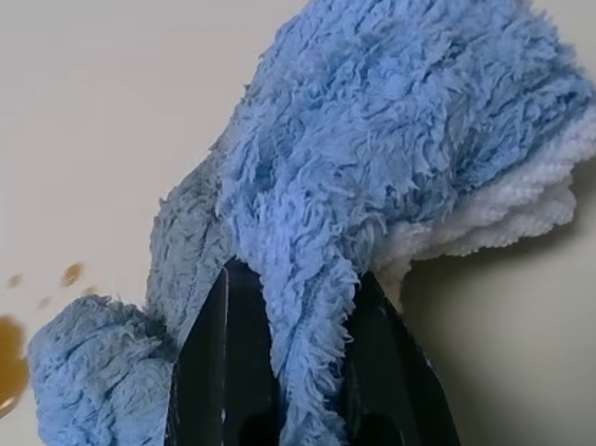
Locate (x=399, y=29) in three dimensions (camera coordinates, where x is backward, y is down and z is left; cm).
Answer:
(-10.8, -3.6, -1.9)

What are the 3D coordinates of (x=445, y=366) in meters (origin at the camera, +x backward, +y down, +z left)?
(-0.129, 0.032, -0.033)

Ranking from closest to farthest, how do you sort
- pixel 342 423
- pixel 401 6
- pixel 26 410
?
pixel 342 423, pixel 401 6, pixel 26 410

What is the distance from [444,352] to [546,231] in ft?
0.112

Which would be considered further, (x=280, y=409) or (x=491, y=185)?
(x=491, y=185)

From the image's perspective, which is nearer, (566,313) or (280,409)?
(280,409)

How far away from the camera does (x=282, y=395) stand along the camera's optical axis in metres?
0.081

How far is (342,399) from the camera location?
8.3 cm

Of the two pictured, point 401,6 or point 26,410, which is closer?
point 401,6

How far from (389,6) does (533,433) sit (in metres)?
0.088

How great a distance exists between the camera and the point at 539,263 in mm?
131

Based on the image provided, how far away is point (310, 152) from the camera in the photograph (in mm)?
100

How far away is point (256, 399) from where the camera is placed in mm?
78

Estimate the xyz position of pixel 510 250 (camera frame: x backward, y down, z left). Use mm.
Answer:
(-136, 6, -49)

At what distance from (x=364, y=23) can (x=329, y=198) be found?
4.0 cm

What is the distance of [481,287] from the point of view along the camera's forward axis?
0.134 metres

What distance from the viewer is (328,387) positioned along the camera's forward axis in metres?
0.081

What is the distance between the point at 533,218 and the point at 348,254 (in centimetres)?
5.0

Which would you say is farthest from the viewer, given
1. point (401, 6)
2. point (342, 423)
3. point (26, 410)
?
point (26, 410)

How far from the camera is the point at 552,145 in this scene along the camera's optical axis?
110 mm

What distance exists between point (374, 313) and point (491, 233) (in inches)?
1.63

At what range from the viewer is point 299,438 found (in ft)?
0.255

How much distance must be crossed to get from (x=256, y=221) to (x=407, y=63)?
0.039m
